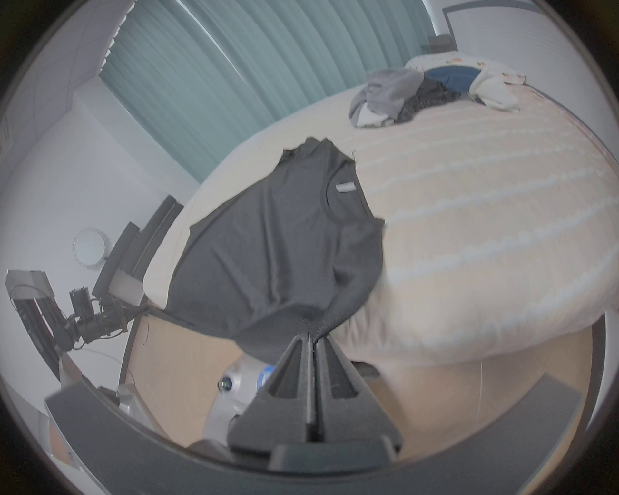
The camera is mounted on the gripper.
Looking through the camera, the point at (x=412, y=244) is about 0.175 meters away.
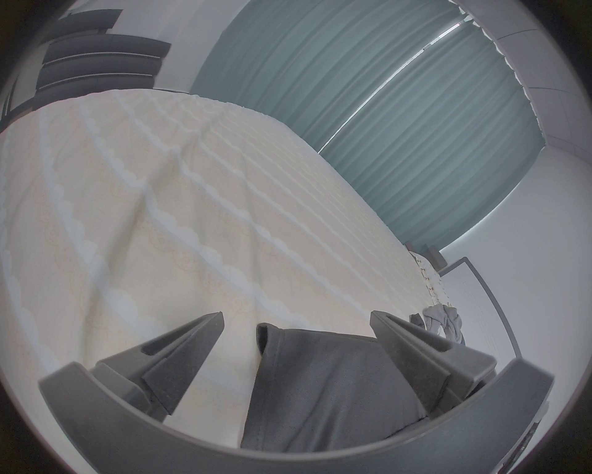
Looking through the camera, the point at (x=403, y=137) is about 1.050 meters away.
